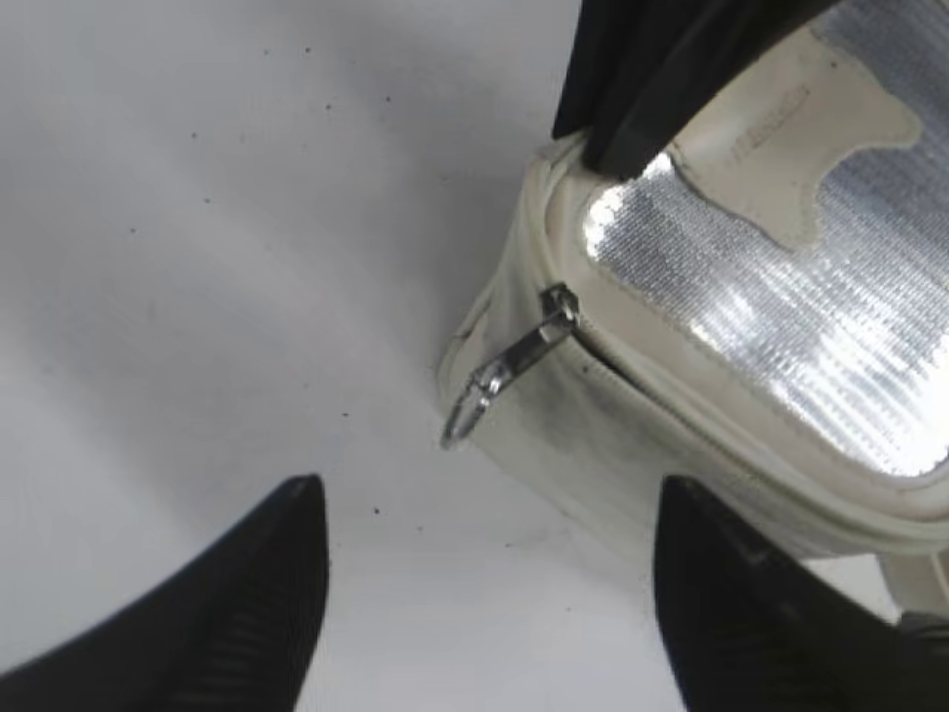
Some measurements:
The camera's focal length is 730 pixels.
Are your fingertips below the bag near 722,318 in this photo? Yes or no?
Yes.
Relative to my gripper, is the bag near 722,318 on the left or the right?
My answer: right.
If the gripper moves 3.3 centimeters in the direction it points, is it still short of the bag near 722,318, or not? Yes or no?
Yes.
